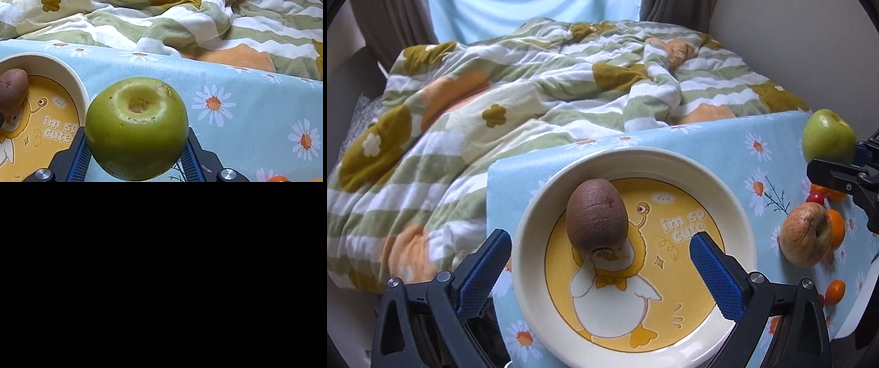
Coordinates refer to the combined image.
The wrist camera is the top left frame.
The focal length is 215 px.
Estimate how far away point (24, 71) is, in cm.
24.7
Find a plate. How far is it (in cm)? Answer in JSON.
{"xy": [63, 67], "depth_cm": 23.8}
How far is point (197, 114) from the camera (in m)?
0.24
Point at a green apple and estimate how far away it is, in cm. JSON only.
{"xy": [136, 130], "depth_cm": 8.8}
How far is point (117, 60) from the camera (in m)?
0.29
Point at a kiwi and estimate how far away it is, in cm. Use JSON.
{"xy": [10, 92], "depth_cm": 22.0}
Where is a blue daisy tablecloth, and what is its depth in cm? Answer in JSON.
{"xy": [255, 113], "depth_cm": 23.4}
